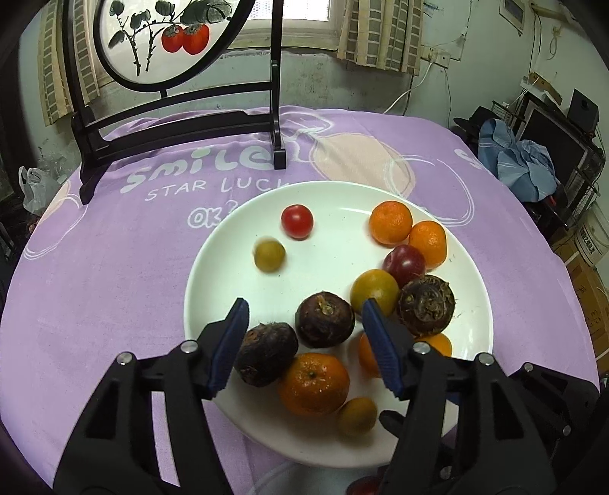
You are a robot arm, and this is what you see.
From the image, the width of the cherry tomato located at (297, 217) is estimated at 0.029 m.
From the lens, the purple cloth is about 0.204 m away.
